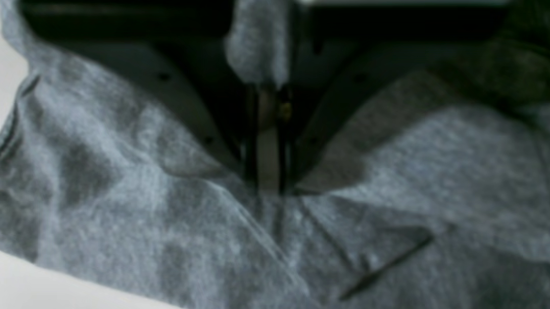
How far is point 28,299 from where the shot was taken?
166 millimetres

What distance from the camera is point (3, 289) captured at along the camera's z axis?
0.172m

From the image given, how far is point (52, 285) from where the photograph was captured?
0.534 feet

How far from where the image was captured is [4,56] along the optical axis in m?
0.197

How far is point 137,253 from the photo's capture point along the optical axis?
14.0 centimetres
